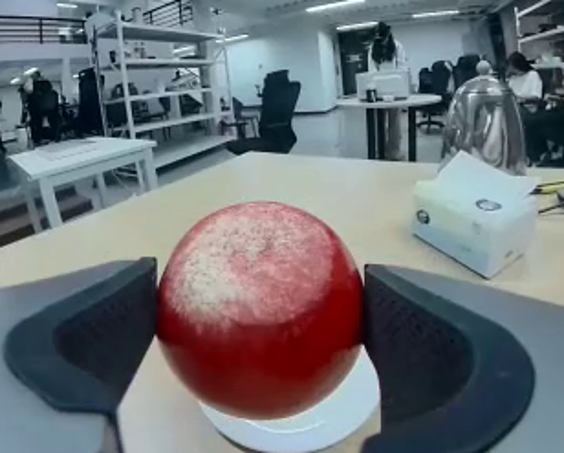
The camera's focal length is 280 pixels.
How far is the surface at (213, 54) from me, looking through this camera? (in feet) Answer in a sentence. The scene depth at the surface at (213, 54) is 12.4 feet.
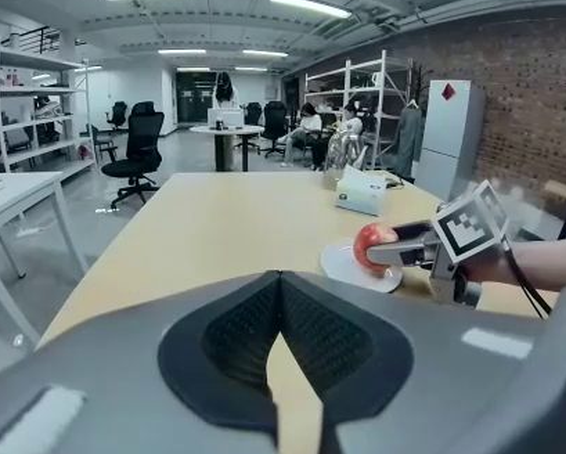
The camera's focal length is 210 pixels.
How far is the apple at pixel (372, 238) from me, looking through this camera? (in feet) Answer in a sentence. The scene depth at the apple at pixel (372, 238) is 1.1 feet.
